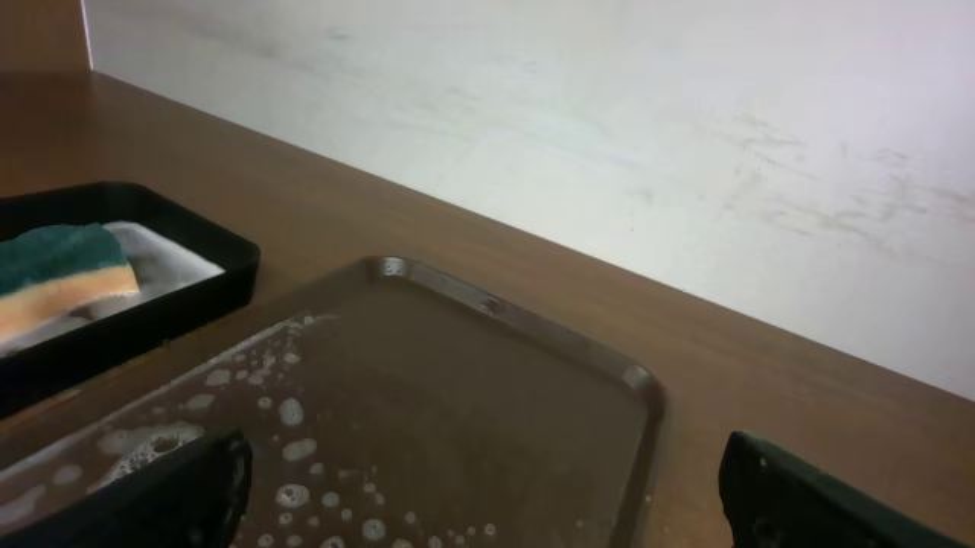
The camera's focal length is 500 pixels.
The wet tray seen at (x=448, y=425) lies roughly 24.8 cm from the fingertips.
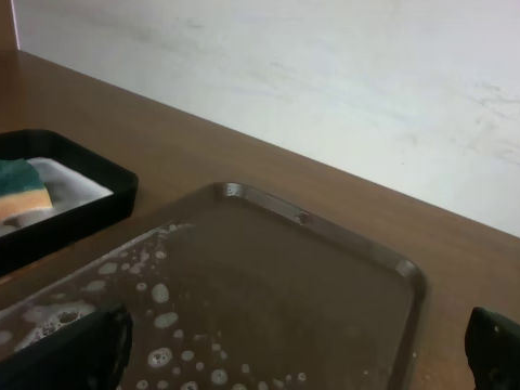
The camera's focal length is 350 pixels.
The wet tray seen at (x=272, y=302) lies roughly 24.8 cm from the fingertips.
